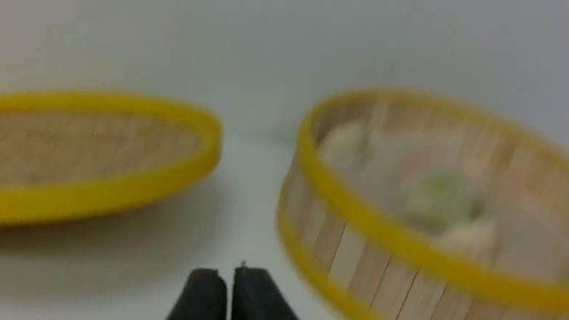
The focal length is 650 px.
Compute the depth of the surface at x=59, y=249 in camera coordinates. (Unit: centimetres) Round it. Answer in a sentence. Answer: The camera is separated from the surface at x=59, y=249 by 41 cm.
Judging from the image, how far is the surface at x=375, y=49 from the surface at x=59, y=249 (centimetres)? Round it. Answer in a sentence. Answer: The vector from the surface at x=375, y=49 to the surface at x=59, y=249 has a length of 34 cm.
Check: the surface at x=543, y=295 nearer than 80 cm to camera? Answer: yes
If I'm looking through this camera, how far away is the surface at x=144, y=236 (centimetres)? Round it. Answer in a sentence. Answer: Seen from the camera, the surface at x=144, y=236 lies at a depth of 45 cm.
